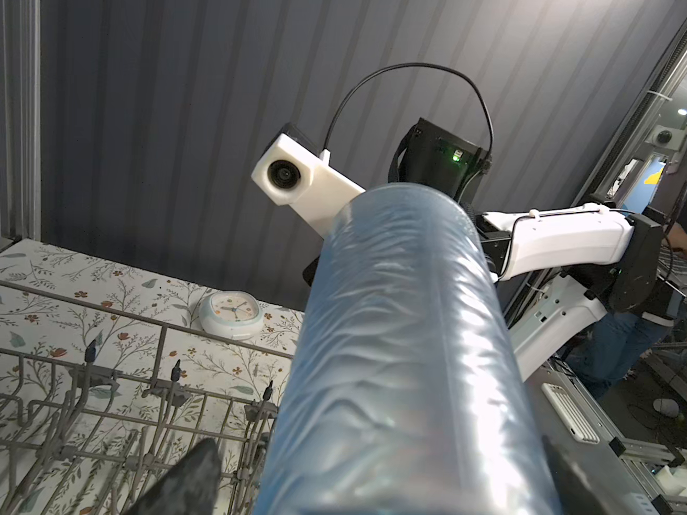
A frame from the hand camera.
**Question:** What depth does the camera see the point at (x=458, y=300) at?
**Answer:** Estimated at 9.7 centimeters.

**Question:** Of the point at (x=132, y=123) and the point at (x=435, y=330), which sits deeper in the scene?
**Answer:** The point at (x=132, y=123) is the farther one.

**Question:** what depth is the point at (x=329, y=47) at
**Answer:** I'd say 57.9 centimeters.

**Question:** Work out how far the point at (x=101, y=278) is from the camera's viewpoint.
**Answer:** It's roughly 64.4 centimeters from the lens.

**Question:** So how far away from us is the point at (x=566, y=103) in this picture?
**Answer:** 63.2 centimeters, roughly.

